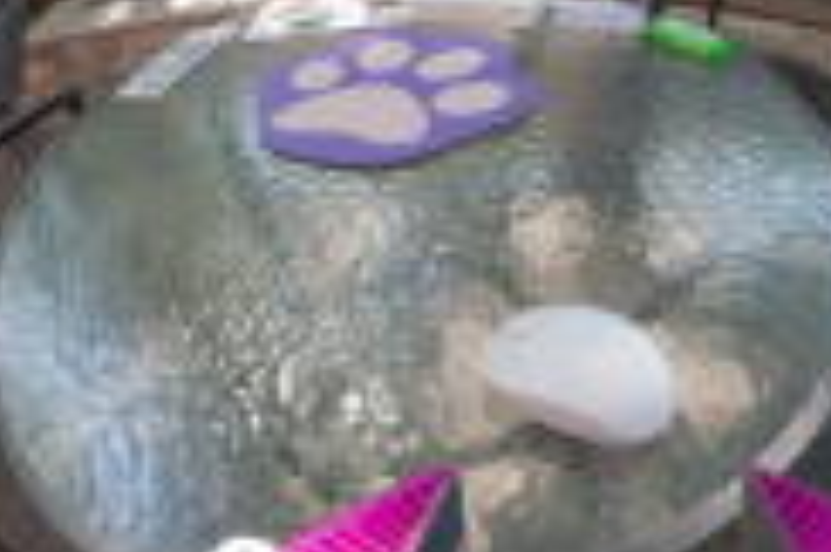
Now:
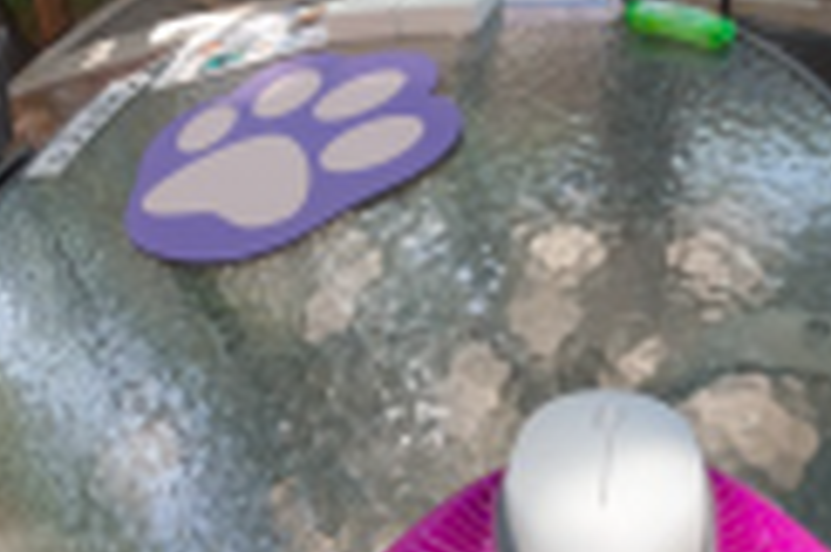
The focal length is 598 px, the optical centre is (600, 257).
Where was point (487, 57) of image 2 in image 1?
[538, 51]
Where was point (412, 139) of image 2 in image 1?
[502, 99]
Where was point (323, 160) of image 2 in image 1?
[435, 106]
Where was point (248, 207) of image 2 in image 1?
[377, 130]
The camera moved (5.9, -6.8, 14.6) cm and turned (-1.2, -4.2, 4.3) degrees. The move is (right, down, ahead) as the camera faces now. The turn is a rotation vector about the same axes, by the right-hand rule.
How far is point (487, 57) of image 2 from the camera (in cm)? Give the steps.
Same point in image 1: (538, 51)
Lens distortion: too large to triangulate
Depth by eye: about 44.9 cm
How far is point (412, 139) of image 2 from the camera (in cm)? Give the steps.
Same point in image 1: (502, 99)
Lens distortion: too large to triangulate
Depth by eye: about 35.9 cm
